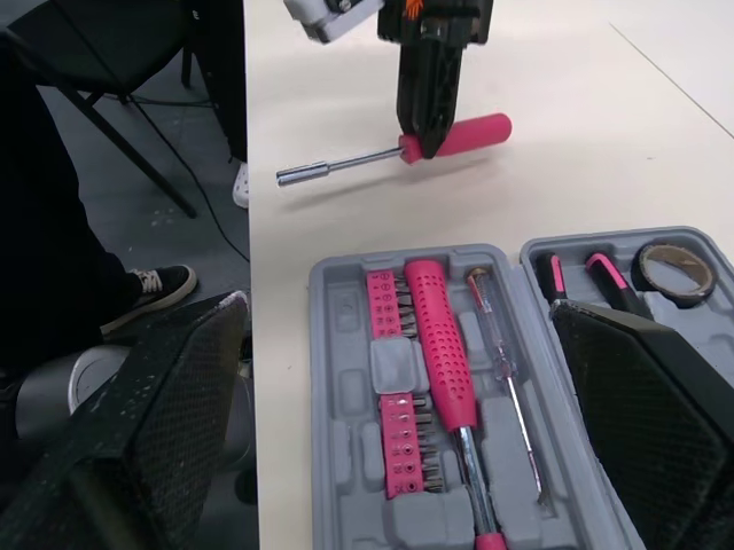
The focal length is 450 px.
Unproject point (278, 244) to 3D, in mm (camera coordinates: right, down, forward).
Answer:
(-61, -23, 306)

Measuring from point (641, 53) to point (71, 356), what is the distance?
0.572 meters

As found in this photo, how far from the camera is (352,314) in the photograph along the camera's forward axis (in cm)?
26.5

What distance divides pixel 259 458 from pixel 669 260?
26.3cm

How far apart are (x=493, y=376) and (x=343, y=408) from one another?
0.261 ft

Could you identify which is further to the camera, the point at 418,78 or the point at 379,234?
the point at 379,234

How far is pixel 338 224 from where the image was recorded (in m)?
0.315

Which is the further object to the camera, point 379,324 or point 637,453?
point 379,324

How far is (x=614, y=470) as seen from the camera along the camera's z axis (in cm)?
7.8

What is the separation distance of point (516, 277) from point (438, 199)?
9.4cm

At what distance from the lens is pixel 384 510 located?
19.5 centimetres

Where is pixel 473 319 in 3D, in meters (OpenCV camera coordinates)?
(0.058, 0.023, 0.251)

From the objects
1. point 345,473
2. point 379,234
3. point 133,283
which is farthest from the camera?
point 133,283

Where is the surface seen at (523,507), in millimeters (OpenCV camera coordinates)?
(66, 97, 191)

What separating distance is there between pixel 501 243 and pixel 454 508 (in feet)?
0.559

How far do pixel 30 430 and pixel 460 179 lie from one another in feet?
1.120

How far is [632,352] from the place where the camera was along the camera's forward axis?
0.072m

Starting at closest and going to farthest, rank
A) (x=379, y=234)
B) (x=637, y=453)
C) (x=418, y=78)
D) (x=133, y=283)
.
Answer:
(x=637, y=453)
(x=418, y=78)
(x=379, y=234)
(x=133, y=283)

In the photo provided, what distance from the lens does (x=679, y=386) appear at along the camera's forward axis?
63 mm

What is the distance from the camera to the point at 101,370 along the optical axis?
0.313 meters

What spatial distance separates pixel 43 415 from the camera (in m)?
0.294

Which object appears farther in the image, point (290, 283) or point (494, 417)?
point (290, 283)

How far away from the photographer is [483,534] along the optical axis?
0.608 ft
